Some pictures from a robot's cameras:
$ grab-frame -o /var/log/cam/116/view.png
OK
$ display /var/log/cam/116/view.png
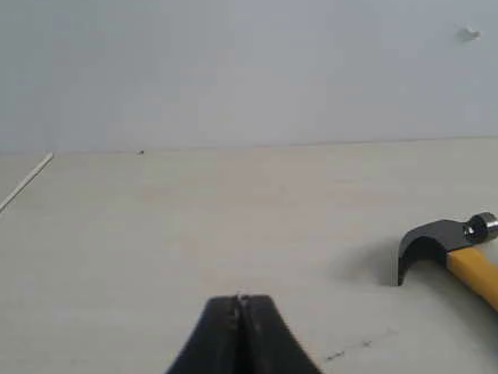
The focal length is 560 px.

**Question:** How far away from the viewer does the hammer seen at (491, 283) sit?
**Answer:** Around 0.406 metres

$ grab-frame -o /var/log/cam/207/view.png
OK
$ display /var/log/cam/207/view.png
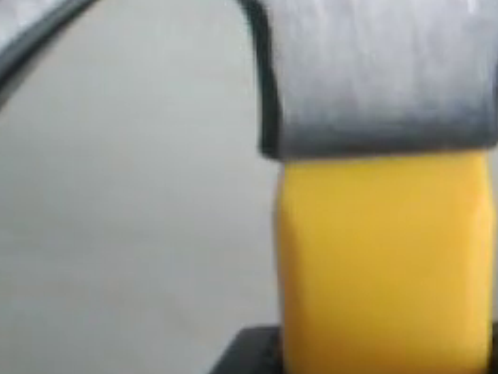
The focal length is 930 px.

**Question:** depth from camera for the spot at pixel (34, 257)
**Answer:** Around 0.182 metres

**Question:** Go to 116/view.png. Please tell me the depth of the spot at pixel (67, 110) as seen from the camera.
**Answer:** Around 0.708 metres

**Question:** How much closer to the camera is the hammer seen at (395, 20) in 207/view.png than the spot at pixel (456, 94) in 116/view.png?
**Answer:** 0.572 metres

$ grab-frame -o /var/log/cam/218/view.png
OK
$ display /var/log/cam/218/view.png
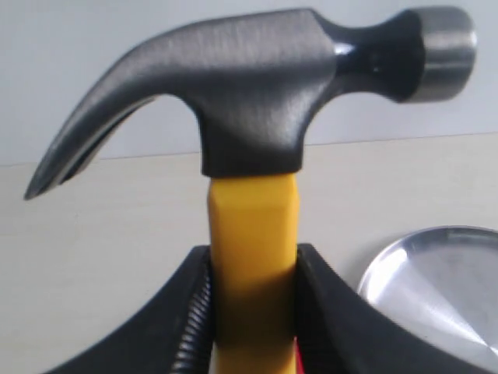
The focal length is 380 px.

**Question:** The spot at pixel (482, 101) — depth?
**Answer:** Around 0.534 metres

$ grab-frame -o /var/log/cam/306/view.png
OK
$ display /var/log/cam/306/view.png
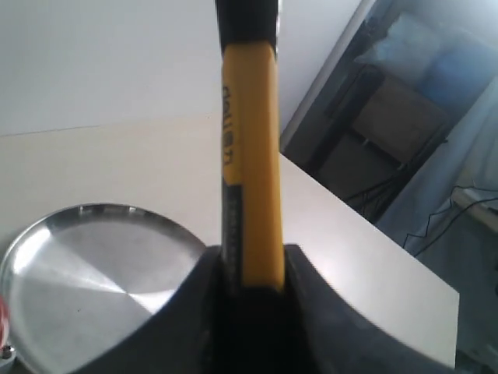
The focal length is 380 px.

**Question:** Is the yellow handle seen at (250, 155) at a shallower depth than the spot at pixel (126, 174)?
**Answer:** Yep

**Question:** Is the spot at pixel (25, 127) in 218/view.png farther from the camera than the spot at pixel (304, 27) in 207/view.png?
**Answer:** Yep

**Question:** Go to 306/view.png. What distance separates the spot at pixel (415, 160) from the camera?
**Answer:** Around 2.638 metres

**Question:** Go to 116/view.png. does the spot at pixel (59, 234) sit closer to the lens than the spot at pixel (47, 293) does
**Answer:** Nope

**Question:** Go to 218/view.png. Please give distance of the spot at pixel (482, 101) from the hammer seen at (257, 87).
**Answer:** Around 0.559 metres

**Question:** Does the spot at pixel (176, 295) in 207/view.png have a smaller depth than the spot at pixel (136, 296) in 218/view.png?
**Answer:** Yep

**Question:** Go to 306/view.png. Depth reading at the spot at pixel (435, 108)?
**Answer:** Around 2.786 metres

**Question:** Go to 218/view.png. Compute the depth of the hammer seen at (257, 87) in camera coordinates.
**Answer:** Around 0.083 metres

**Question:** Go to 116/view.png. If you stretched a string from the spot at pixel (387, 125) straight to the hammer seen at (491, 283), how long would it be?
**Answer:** Around 0.312 metres

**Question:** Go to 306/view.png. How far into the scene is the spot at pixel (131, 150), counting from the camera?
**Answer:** Around 0.673 metres

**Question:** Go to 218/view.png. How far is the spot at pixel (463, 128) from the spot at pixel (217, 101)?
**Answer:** Around 0.588 metres

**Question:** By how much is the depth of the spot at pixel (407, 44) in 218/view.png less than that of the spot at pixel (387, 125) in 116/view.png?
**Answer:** 0.602 metres

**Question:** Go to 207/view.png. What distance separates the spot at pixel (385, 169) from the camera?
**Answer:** Around 0.091 metres

